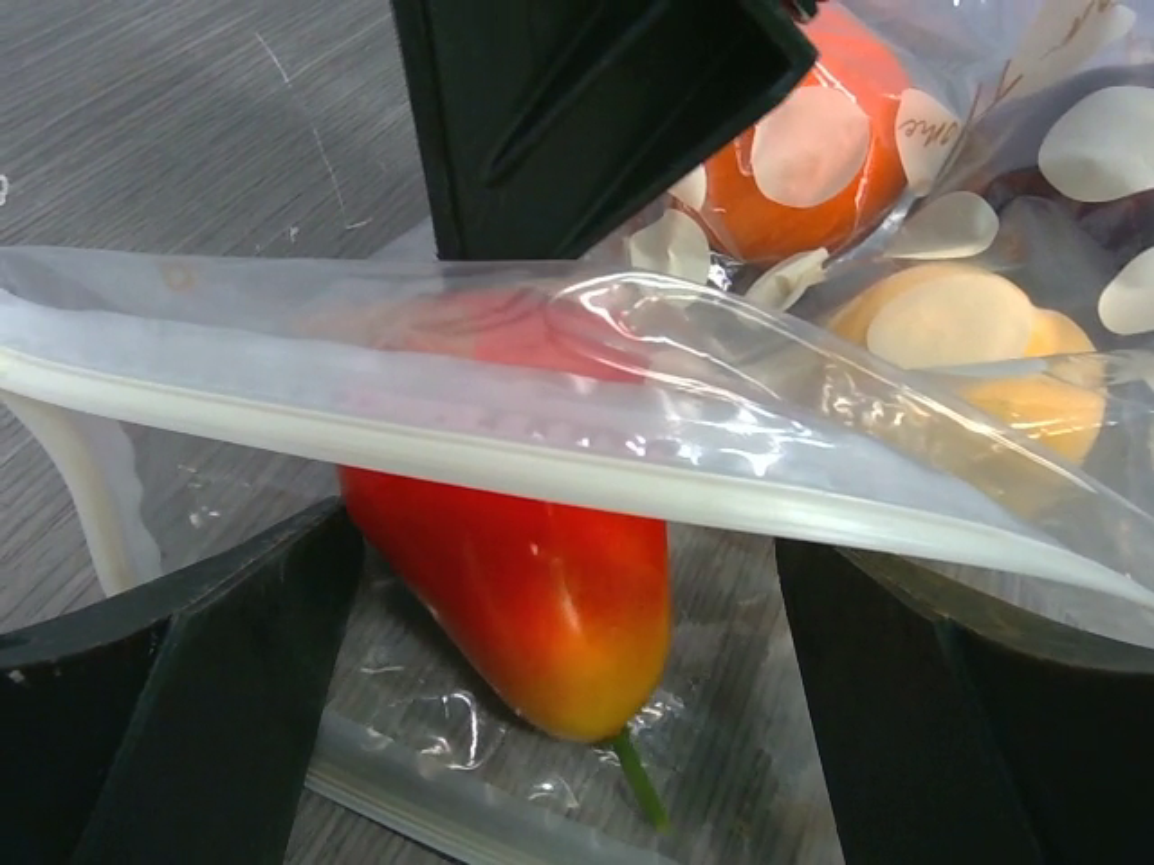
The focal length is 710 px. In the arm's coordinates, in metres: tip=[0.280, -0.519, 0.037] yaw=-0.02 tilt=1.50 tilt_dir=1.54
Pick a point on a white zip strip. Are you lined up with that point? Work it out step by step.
White zip strip: at (541, 474)
Spot straight below the gripper: (556, 545)
Offset right in the image ≈ -0.012 m
Offset up in the image ≈ -0.029 m (as if seen from straight overhead; perspective puts the point's pixel above the landing spot)
Image right, in the arm's axes = (cos(yaw), sin(yaw)) = (cos(-0.02), sin(-0.02)) = (1.000, -0.020)
Image up, in the arm's axes = (-sin(yaw), cos(yaw)) = (0.020, 1.000)
Move = offset right × image right + offset up × image up = -0.012 × (1.000, -0.020) + (-0.029) × (0.020, 1.000) = (-0.013, -0.029) m
Target = tip + move = (0.280, -0.519) + (-0.013, -0.029) = (0.267, -0.548) m
Distance to move = √((-0.013)² + (-0.029)²) = 0.032 m
Lined up (within 0.02 m)? 0.032 ≥ 0.02, so no
